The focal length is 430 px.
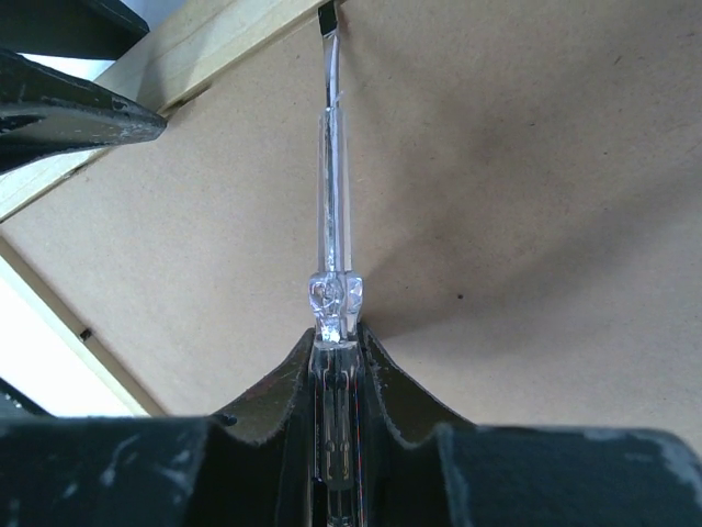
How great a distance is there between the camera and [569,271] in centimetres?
11.3

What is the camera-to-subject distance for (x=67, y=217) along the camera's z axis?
174mm

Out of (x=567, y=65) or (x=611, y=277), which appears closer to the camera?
(x=567, y=65)

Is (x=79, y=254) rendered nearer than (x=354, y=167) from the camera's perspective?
No

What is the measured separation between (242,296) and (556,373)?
11.2 cm

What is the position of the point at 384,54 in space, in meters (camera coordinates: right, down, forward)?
(0.008, -0.049, 0.098)

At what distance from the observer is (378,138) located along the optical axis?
110 millimetres

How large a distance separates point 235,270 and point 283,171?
0.162 ft

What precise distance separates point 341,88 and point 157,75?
53 millimetres

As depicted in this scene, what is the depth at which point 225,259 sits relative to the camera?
154mm

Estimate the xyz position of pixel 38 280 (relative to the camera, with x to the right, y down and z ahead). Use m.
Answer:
(-0.157, 0.007, 0.213)

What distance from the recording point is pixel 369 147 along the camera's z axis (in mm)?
112

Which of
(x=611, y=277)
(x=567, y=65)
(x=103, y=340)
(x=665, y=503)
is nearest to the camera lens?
(x=665, y=503)

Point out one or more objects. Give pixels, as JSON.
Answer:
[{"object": "clear-handled screwdriver", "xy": [332, 165]}]

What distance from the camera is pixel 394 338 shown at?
0.151 meters

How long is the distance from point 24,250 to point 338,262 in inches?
7.11

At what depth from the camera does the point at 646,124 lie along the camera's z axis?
3.49 inches

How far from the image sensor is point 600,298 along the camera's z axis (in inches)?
4.52
